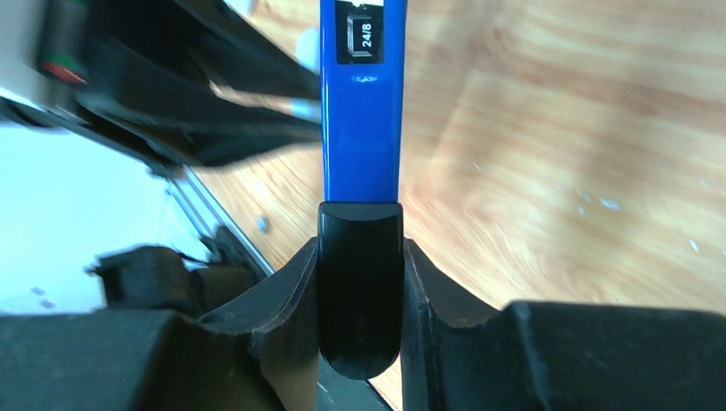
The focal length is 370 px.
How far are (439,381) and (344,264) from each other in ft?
0.188

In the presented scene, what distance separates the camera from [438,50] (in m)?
0.266

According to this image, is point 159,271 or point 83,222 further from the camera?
point 83,222

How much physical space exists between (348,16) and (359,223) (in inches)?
2.32

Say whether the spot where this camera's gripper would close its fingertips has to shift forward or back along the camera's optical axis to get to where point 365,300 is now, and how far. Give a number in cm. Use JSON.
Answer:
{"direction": "back", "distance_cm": 3.0}

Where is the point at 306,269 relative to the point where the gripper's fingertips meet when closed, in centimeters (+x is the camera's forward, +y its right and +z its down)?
(-4.1, -0.9, 0.1)

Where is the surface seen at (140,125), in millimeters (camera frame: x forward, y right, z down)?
(142, -85, -30)

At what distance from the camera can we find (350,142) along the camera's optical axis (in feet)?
0.376

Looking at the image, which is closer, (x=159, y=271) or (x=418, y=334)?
(x=418, y=334)

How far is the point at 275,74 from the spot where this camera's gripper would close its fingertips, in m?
0.094

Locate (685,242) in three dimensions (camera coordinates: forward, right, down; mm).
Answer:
(171, 153, 18)

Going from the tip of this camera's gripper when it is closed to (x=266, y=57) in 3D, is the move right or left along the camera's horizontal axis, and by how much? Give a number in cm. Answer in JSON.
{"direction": "left", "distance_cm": 3.7}

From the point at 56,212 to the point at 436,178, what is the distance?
0.587m

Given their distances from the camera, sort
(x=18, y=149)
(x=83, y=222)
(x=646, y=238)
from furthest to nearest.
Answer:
1. (x=83, y=222)
2. (x=18, y=149)
3. (x=646, y=238)

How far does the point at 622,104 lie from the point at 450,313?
0.591 ft

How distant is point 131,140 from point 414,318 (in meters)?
0.147

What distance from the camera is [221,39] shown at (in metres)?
0.156

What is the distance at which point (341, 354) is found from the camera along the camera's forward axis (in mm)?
124

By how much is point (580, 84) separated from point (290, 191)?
10.87 inches

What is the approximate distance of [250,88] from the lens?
7.60 inches

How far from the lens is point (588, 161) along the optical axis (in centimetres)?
19.9

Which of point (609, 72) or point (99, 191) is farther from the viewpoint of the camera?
point (99, 191)

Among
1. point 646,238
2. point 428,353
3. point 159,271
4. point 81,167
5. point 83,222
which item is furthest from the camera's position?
point 83,222

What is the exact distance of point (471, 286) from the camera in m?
0.246

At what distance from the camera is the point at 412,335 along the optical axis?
0.093 m

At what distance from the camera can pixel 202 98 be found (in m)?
0.146

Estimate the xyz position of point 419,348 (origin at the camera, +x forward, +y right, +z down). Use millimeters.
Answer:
(80, 13, 32)
